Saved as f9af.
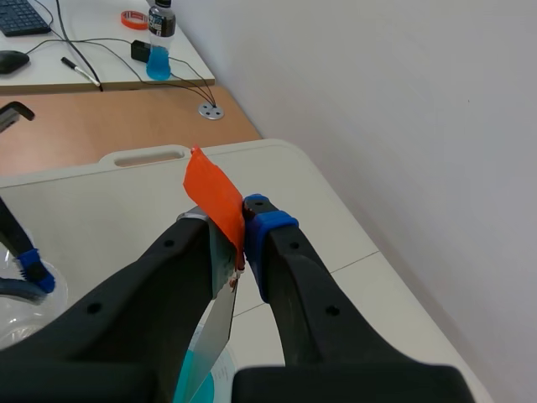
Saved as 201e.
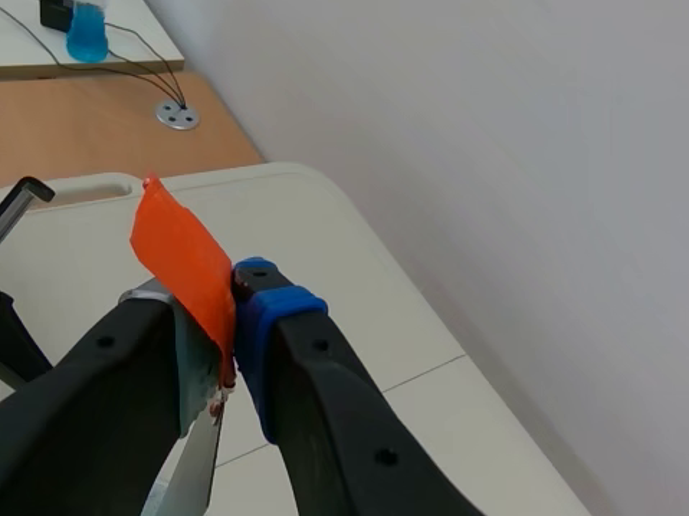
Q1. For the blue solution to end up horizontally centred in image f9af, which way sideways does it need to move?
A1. right

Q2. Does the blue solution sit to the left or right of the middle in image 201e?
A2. left

